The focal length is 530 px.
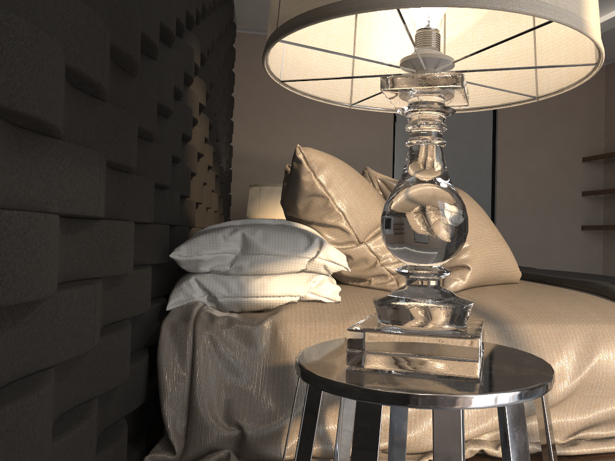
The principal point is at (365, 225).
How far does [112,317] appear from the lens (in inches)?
39.9

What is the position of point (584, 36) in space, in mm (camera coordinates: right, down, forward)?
(312, -268, 753)

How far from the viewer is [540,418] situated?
0.78 meters

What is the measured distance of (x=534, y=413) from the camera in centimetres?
130

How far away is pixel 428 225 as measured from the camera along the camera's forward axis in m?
0.69

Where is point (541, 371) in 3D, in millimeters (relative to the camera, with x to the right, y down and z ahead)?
(233, 194, 701)

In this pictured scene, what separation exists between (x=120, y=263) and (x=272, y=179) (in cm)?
365

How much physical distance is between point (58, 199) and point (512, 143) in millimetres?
4674

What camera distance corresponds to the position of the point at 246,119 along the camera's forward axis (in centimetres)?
452

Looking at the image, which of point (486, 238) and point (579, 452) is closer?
point (579, 452)

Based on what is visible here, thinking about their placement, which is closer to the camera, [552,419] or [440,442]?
[440,442]

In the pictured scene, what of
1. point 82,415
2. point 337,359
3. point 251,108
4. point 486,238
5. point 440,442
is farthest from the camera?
point 251,108

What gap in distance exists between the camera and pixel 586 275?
7.69 ft

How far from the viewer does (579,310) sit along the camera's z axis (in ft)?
4.97

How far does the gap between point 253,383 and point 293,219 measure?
2.30 ft

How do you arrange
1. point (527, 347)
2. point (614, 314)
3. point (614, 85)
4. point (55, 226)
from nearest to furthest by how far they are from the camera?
1. point (55, 226)
2. point (527, 347)
3. point (614, 314)
4. point (614, 85)

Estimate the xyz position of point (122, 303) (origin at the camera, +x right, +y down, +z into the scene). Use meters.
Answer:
(-0.49, 0.16, 1.05)

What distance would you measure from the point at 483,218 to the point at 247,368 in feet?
3.22

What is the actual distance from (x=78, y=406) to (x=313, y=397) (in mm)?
434

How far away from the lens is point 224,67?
347 centimetres

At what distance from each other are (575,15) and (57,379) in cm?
84

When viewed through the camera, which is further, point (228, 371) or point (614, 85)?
point (614, 85)

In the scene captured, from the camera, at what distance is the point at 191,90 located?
190 cm
